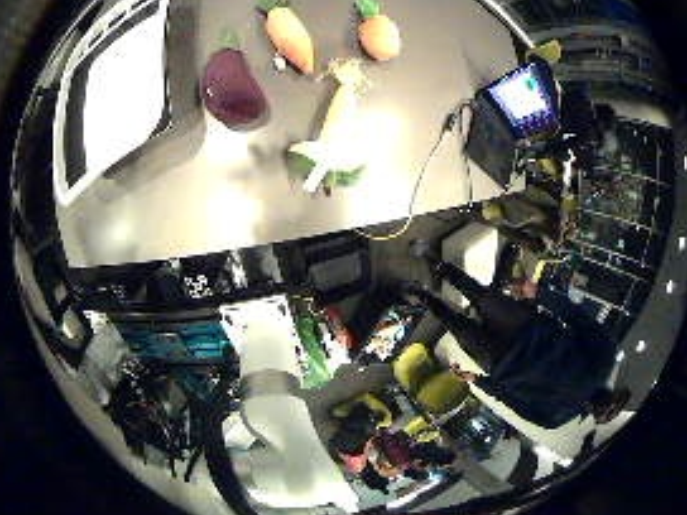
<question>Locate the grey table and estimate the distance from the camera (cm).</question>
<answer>x=215, y=203, 30.3 cm</answer>
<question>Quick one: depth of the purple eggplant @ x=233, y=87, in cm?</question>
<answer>17.3 cm</answer>
